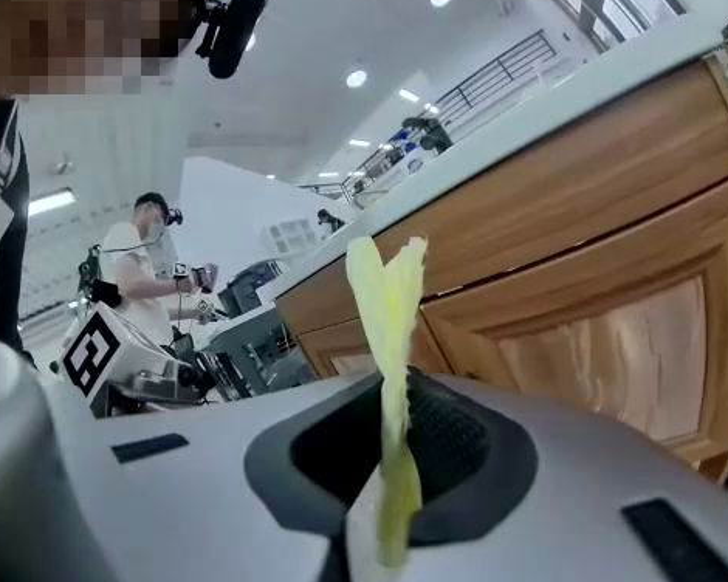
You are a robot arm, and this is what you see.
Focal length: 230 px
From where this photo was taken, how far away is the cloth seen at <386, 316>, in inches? 3.9 in
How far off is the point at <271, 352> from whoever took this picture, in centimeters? 149.1 cm
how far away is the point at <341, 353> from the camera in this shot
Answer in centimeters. 35.0 cm
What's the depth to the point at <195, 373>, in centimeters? 261.2 cm
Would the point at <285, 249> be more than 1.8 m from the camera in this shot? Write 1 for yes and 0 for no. 1
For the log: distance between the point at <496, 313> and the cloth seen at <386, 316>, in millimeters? 117 mm
